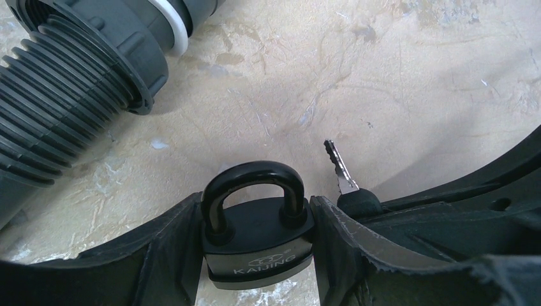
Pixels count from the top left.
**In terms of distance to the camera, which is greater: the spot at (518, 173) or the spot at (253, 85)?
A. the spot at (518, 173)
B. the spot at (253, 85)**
B.

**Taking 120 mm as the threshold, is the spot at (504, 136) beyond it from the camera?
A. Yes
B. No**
A.

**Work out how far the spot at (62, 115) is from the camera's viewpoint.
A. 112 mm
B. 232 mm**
A.

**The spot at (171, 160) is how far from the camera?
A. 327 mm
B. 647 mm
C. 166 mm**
C.

